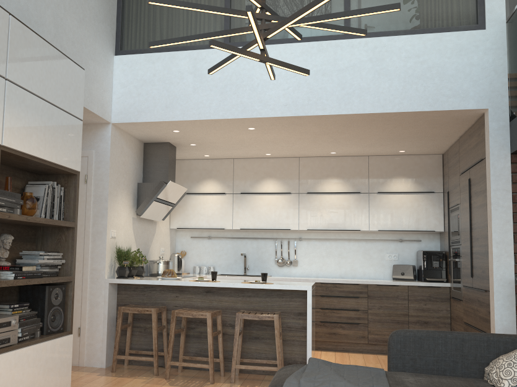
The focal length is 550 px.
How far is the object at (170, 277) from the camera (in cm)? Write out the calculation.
Opposite edges: (159, 278), (182, 278)
Physical size ≈ 23.3 cm
Size in pixels = 182 − 159 = 23 px
Depth = focal length × physical size / size in pixels = 550 × 23.3 / 23 = 557.2 cm
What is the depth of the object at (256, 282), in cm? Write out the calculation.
Opposite edges: (242, 282), (273, 283)
Physical size ≈ 29.0 cm
Size in pixels = √((273 − 242)² + (283 − 282)²) = 31 px
Depth = focal length × physical size / size in pixels = 550 × 29.0 / 31 = 514.5 cm
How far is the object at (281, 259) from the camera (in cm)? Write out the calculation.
Opposite edges: (288, 240), (288, 266)
Physical size ≈ 34.3 cm
Size in pixels = 266 − 240 = 26 px
Depth = focal length × physical size / size in pixels = 550 × 34.3 / 26 = 725.6 cm
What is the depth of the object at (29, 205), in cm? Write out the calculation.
Opposite edges: (30, 192), (28, 215)
Physical size ≈ 15.8 cm
Size in pixels = √((30 − 28)² + (215 − 192)²) = 23 px
Depth = focal length × physical size / size in pixels = 550 × 15.8 / 23 = 377.8 cm
